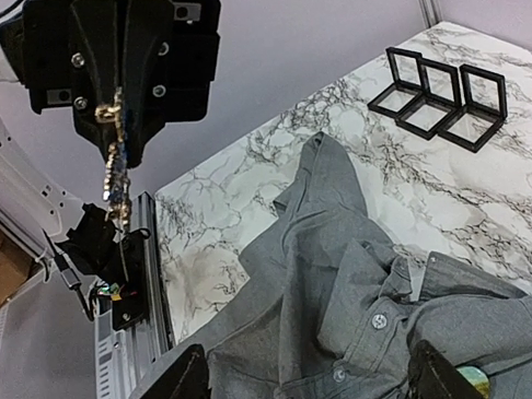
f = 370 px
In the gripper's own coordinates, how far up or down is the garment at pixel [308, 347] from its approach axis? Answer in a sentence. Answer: Move 18.4cm down.
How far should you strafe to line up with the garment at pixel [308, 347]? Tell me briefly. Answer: 0.4cm to the right, approximately.
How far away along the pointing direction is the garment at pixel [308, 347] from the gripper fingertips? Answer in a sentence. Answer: That'd be 15.0cm.
